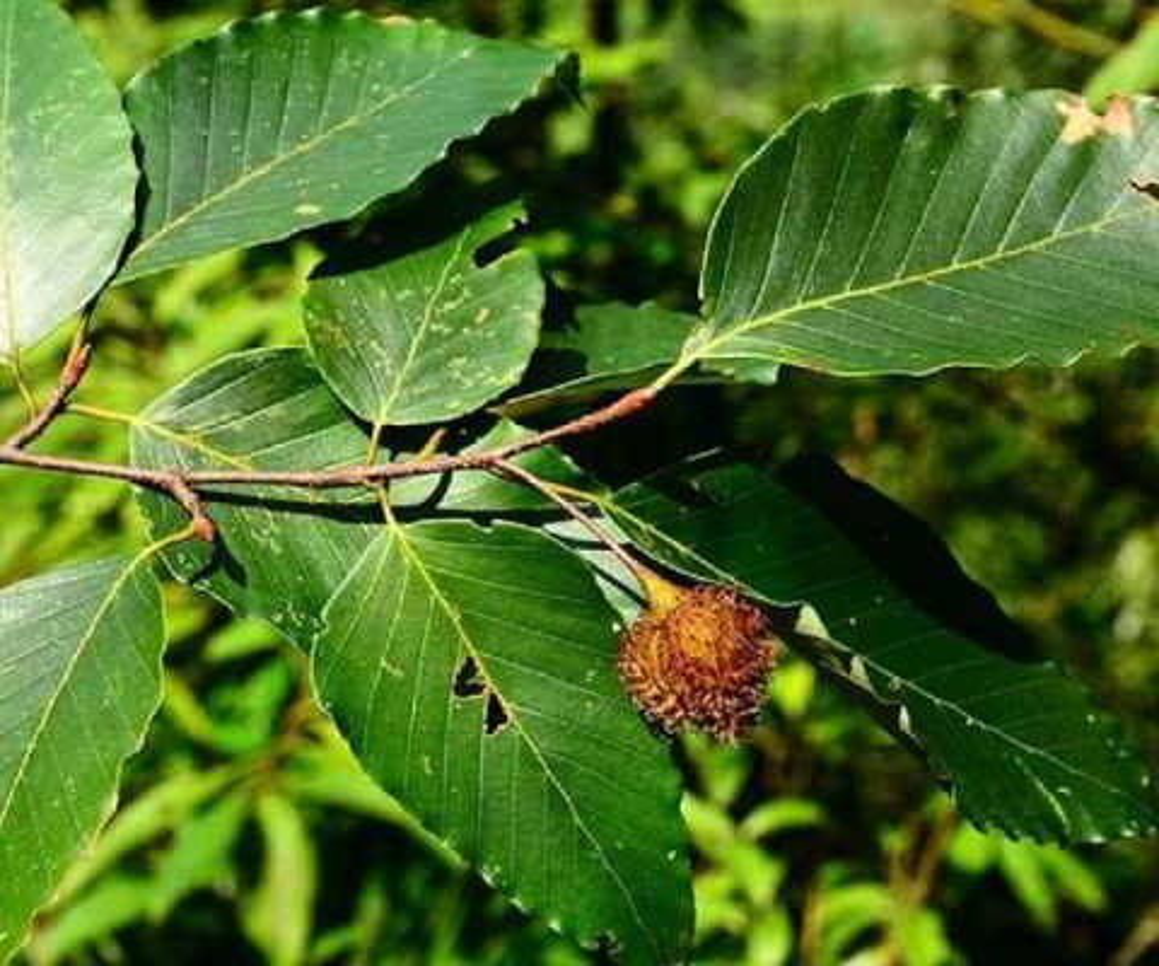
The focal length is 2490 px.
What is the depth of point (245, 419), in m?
0.32
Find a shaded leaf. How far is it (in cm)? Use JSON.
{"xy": [307, 121], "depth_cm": 32.9}
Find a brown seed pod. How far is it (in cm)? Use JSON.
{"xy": [699, 660], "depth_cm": 29.2}
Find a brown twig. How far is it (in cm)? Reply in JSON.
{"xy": [575, 515], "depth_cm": 29.9}
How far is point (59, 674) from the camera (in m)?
0.30
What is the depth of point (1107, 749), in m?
0.30
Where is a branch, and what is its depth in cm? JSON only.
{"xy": [421, 464], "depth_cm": 30.2}
